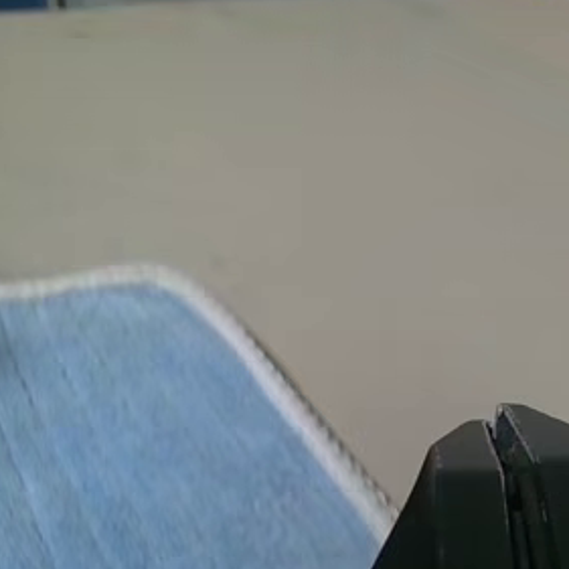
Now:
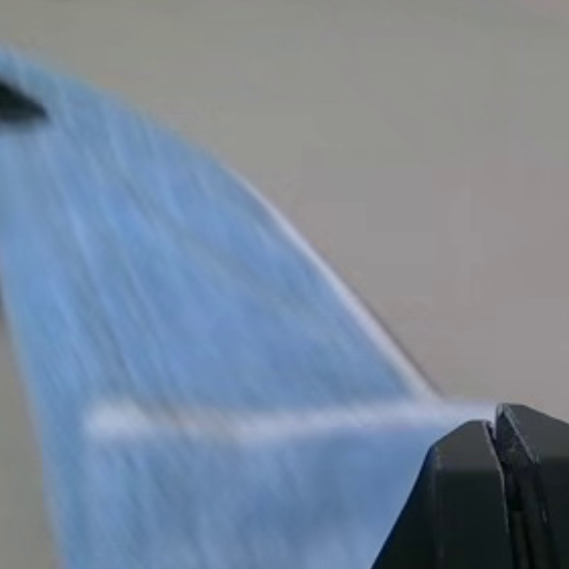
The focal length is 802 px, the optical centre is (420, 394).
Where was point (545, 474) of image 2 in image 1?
on the gripper
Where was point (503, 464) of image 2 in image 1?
on the gripper
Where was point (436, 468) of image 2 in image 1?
on the gripper
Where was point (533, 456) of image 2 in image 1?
on the gripper
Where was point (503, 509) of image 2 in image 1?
on the gripper
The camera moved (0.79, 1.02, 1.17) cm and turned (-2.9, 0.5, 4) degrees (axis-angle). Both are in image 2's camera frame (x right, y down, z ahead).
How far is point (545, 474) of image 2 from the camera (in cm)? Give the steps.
In image 1: it moves with the camera, so can't triangulate
Depth by eye: about 7.4 cm
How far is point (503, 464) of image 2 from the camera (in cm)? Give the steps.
In image 1: it moves with the camera, so can't triangulate
Depth by eye: about 8.0 cm
